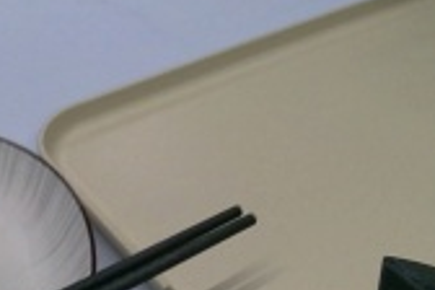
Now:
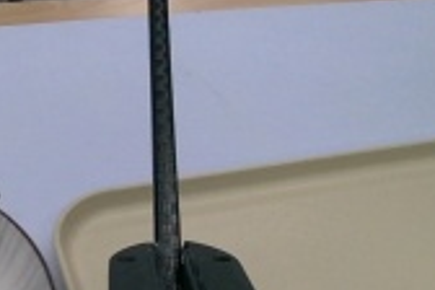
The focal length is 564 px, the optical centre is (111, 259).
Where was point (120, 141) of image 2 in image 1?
[65, 69]
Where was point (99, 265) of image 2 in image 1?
[90, 170]
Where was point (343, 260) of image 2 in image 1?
[298, 119]
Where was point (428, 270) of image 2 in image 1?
[370, 111]
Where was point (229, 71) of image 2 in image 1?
out of view
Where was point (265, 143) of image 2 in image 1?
[197, 44]
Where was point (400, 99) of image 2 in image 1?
out of view
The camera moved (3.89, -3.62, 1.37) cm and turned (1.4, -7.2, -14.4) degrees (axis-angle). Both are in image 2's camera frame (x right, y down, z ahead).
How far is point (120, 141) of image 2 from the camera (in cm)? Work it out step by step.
Same point in image 1: (65, 69)
Lens distortion: small
Without the rotation = (65, 69) rotated by (-1.4, 7.2, 14.4) degrees = (182, 87)
Parallax in x = 182 - 120 = 62 px
Pixels from centre = 182 - 111 = 71 px
Depth = (focal length * move right - pixels from centre * move ahead) / parallax = (564 * 3.89 - 71 * 1.37) / 62 = (2193.96 - 97.27) / 62 = 2096.69 / 62 = 33.8 cm
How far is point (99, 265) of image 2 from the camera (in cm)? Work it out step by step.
Same point in image 1: (90, 170)
Lens distortion: small
Without the rotation = (90, 170) rotated by (-1.4, 7.2, 14.4) degrees = (181, 190)
Parallax in x = 181 - 99 = 82 px
Pixels from centre = 181 - 111 = 70 px
Depth = (focal length * move right - pixels from centre * move ahead) / parallax = (564 * 3.89 - 70 * 1.37) / 82 = (2193.96 - 95.9) / 82 = 2098.06 / 82 = 25.6 cm
